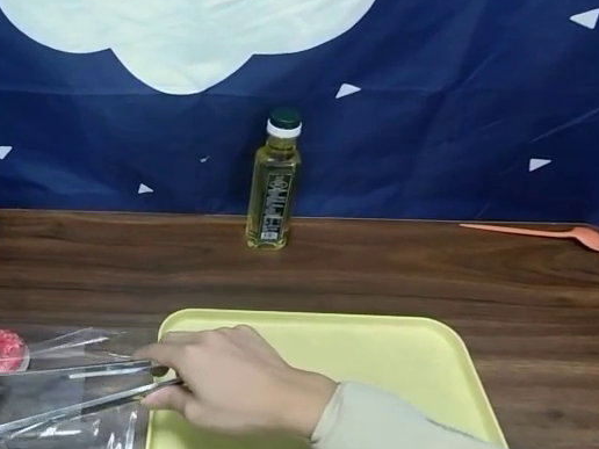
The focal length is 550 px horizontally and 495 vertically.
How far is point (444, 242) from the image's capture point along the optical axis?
74.4 centimetres

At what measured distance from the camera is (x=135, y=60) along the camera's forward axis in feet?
1.68

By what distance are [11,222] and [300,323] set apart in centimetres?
39.7

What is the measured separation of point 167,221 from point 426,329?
1.101 feet

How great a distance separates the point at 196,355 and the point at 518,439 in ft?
1.04

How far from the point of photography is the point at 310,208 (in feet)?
2.47

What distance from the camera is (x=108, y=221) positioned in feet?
2.23

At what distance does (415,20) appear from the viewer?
1.748ft

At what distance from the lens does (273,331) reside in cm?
56.7

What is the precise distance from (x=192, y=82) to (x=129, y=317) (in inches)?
10.94

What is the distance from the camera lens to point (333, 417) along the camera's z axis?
396 mm

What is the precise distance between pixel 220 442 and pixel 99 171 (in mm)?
358

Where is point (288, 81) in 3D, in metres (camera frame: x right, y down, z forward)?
(-0.012, -0.167, 0.572)

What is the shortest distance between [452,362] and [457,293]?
119mm

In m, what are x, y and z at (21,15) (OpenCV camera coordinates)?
(-0.257, -0.216, 0.459)

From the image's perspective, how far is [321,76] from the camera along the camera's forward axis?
572 mm

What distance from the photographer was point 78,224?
0.67m

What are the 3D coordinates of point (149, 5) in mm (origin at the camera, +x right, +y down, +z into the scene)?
(-138, -226, 480)
